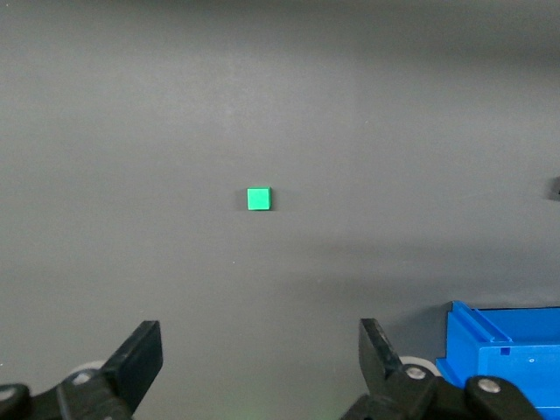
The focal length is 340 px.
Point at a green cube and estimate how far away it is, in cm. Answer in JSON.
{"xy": [259, 200], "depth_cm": 56.7}
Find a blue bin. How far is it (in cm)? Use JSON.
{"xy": [512, 345], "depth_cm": 47.7}
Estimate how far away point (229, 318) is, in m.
0.645
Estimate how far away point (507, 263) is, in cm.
60.4
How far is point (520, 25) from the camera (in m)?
0.534
